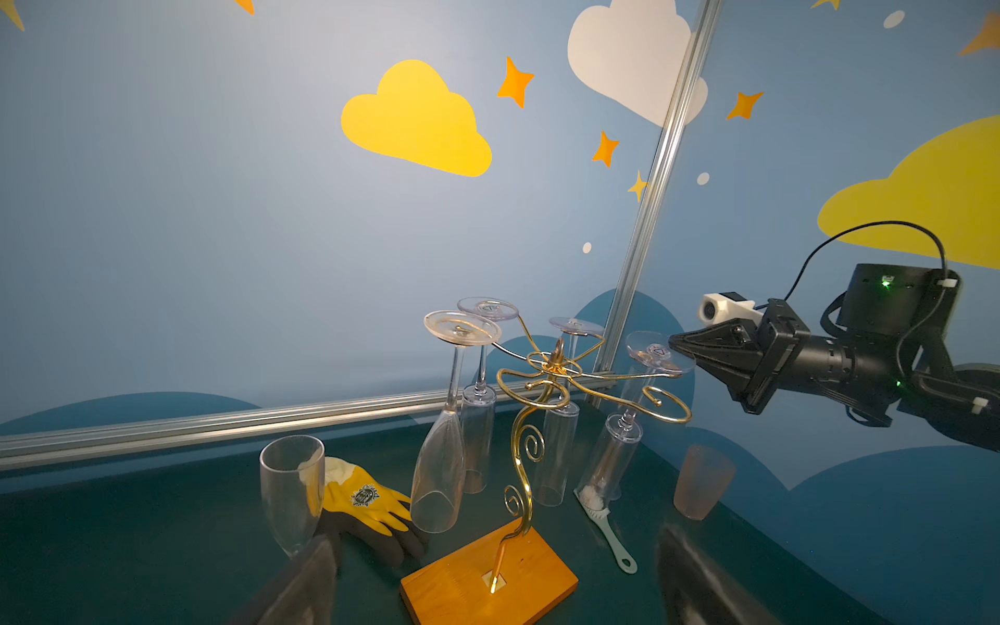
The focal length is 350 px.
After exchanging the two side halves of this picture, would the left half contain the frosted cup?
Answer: Yes
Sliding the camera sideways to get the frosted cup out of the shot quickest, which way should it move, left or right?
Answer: Left
